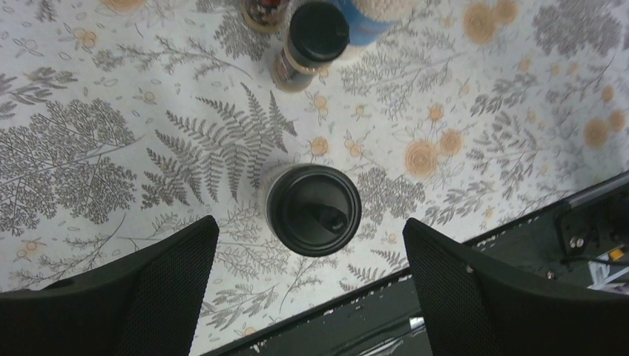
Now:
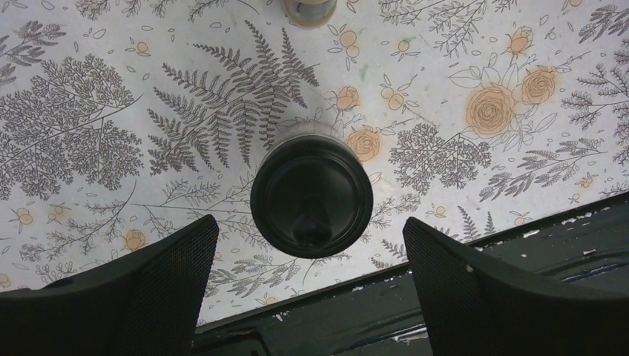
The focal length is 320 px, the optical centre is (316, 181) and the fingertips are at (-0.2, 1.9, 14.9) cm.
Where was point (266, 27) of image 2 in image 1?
[257, 89]
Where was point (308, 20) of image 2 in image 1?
[293, 86]
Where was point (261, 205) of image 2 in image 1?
[278, 212]
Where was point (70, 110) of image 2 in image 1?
[67, 147]
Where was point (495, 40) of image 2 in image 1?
[420, 110]
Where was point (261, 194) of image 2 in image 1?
[278, 201]
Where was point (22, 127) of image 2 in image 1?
[9, 160]
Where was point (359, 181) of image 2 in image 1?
[351, 194]
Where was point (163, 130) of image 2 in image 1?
[159, 167]
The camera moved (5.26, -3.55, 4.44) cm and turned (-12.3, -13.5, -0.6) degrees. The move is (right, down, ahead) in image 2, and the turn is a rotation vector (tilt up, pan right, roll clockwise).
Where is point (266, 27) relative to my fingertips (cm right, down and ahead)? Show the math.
Same point in image 1: (257, 89)
Lens distortion: small
Without the rotation = (257, 89) rotated by (12.3, 13.5, 0.6) degrees = (333, 10)
Disparity in x = 333 - 266 = 67 px
Pixels from centre = 333 - 316 = 17 px
Depth = (focal length · move right - pixels from centre · move ahead) / disparity = (320 · 5.26 - 17 · 4.44) / 67 = (1683.2 - 75.48) / 67 = 1607.72 / 67 = 24.0 cm
Right of the camera = (x - centre x) · depth / focal length = (266 - 316) · 24.0 / 320 = -3.8 cm
Down from the camera = (y - centre y) · depth / focal length = (27 - 181) · 24.0 / 320 = -11.6 cm
From the fingertips = (right, down, depth) - fingertips = (-3.8, -11.6, 24.0) - (-0.2, 1.9, 14.9) = (-3.6, -13.5, 9.1) cm
Is that point where the fingertips would close? no
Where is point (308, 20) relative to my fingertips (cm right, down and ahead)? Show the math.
Same point in image 1: (293, 86)
Lens distortion: small
Without the rotation = (293, 86) rotated by (12.3, 13.5, 0.6) degrees = (372, 3)
Disparity in x = 372 - 308 = 64 px
Pixels from centre = 372 - 316 = 56 px
Depth = (focal length · move right - pixels from centre · move ahead) / disparity = (320 · 5.26 - 56 · 4.44) / 64 = (1683.2 - 248.64) / 64 = 1434.56 / 64 = 22.4 cm
Right of the camera = (x - centre x) · depth / focal length = (308 - 316) · 22.4 / 320 = -0.6 cm
Down from the camera = (y - centre y) · depth / focal length = (20 - 181) · 22.4 / 320 = -11.3 cm
From the fingertips = (right, down, depth) - fingertips = (-0.6, -11.3, 22.4) - (-0.2, 1.9, 14.9) = (-0.4, -13.2, 7.5) cm
Is that point where the fingertips would close? no
